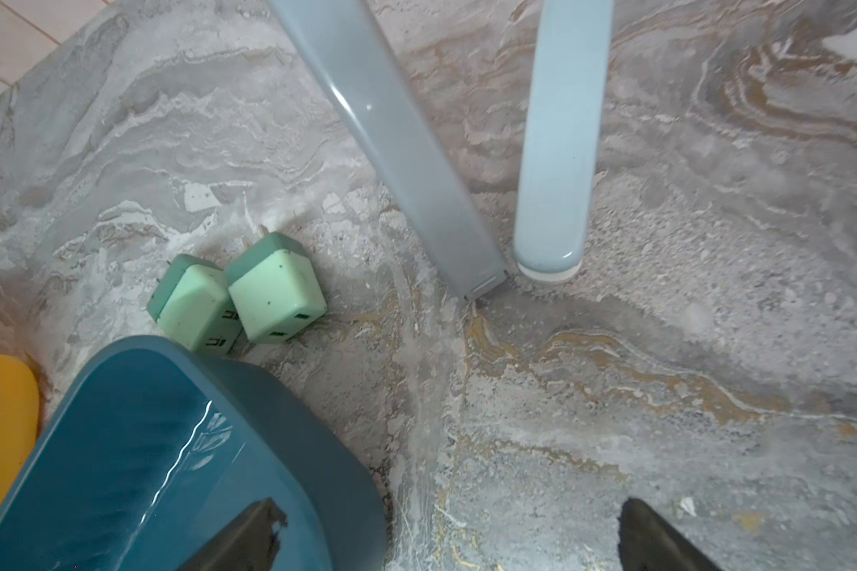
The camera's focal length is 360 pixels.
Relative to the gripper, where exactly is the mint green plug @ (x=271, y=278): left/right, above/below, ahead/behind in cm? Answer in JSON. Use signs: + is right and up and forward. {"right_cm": -9.6, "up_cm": 2.0, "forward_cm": 11.5}
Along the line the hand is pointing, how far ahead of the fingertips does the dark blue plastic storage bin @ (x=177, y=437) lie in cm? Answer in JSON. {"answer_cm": 9.8}
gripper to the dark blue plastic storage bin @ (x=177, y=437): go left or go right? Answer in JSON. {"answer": "left"}
